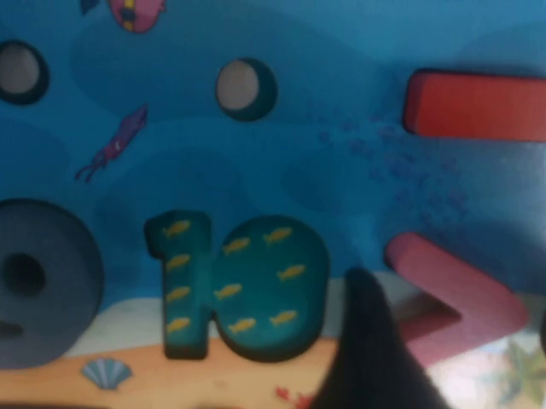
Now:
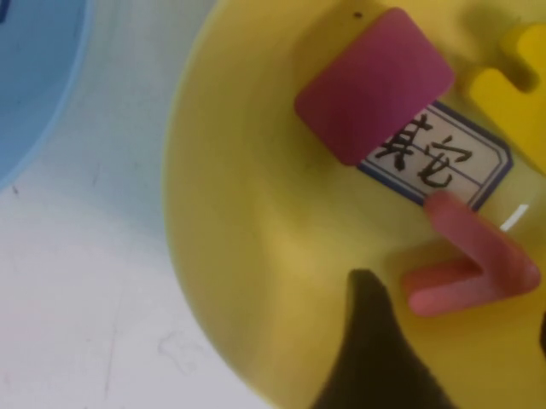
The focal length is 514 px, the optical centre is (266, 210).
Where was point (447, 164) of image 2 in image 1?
out of view
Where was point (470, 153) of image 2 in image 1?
out of view
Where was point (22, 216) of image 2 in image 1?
out of view
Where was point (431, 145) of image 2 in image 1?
out of view
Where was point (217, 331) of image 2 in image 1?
out of view
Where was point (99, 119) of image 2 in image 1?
out of view
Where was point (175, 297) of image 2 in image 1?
out of view
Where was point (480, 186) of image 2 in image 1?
out of view
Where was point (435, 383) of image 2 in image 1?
on the gripper
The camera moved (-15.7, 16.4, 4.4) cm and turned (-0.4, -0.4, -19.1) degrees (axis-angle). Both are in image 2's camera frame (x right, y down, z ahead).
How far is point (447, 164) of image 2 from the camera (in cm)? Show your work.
Same point in image 1: out of view, so can't triangulate
Depth ≈ 13.6 cm
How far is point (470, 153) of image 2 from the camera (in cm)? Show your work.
Same point in image 1: out of view, so can't triangulate
Depth ≈ 13.4 cm
